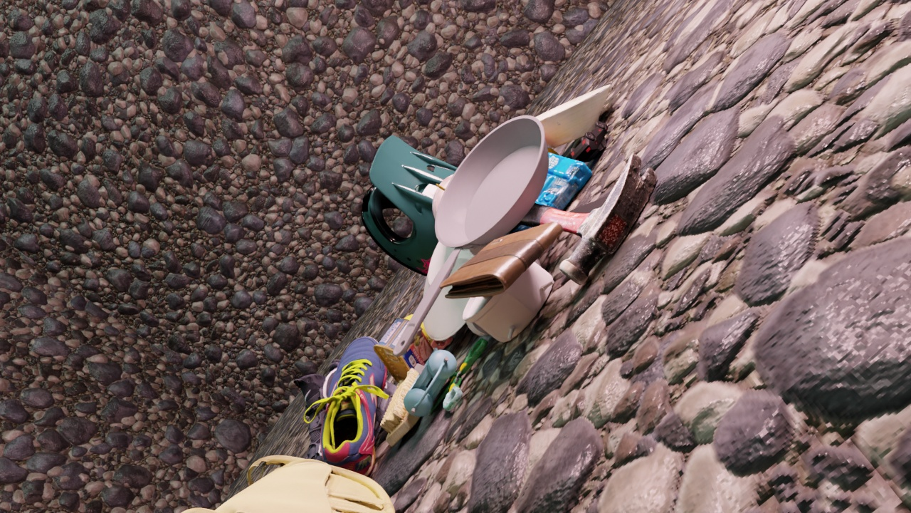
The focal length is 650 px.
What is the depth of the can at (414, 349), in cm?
94.5
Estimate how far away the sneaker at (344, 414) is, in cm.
92.7
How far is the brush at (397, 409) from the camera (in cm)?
87.2
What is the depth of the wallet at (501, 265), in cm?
69.1
